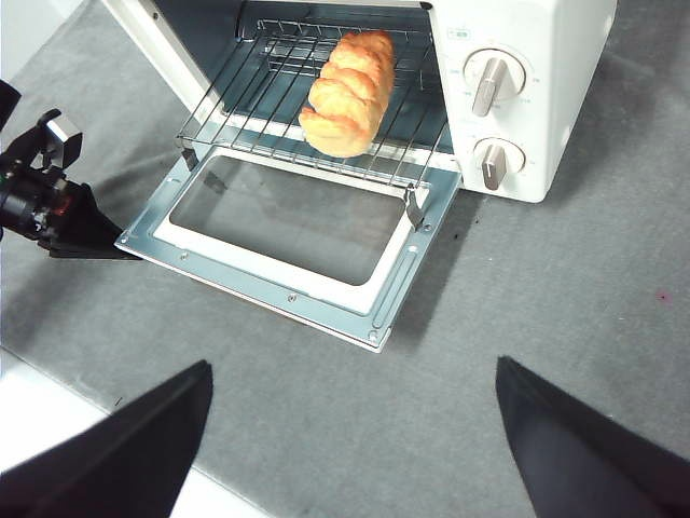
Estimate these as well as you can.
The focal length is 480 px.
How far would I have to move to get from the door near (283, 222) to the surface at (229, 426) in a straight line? 19.5 cm
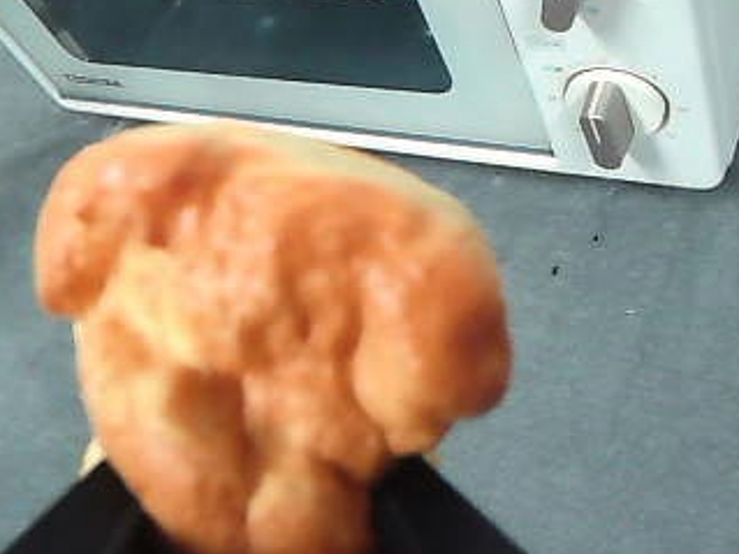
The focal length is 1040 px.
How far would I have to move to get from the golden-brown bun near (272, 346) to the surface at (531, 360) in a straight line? 35.4 cm
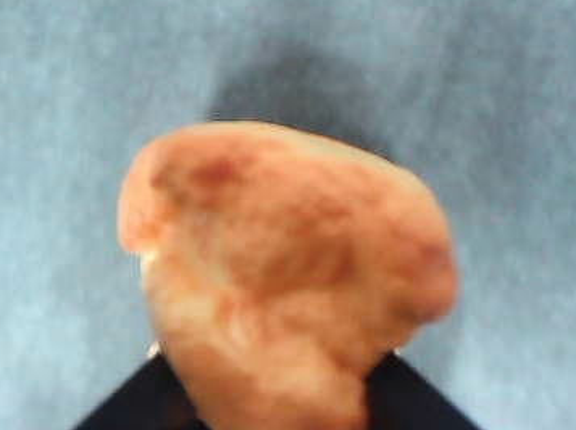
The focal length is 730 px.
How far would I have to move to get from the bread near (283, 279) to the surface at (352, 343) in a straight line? 1.2 cm
